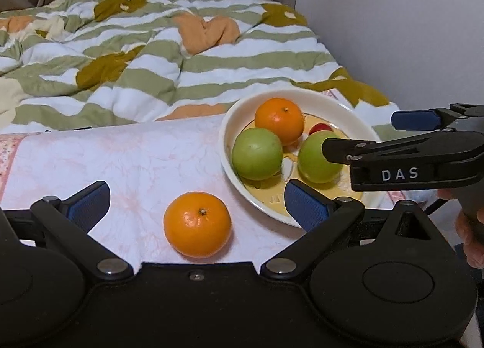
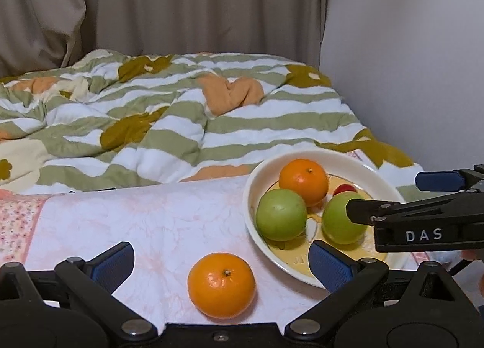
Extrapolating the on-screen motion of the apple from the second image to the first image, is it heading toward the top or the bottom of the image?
the top
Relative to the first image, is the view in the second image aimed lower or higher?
higher
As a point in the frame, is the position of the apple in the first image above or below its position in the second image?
above
